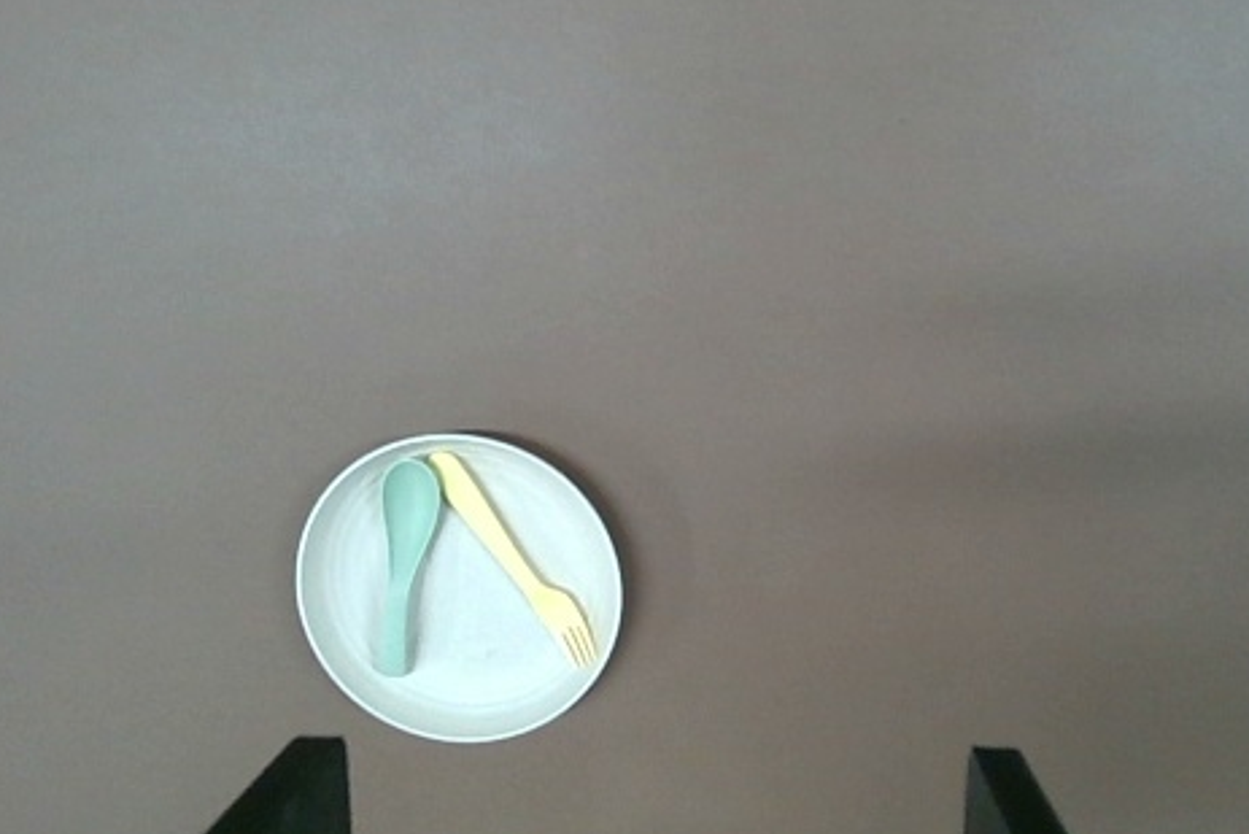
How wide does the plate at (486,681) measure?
approximately 19.9 cm

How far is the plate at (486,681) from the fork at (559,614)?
approximately 7.0 cm

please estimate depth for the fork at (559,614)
approximately 65.2 cm

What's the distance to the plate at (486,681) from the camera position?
approximately 66.8 cm

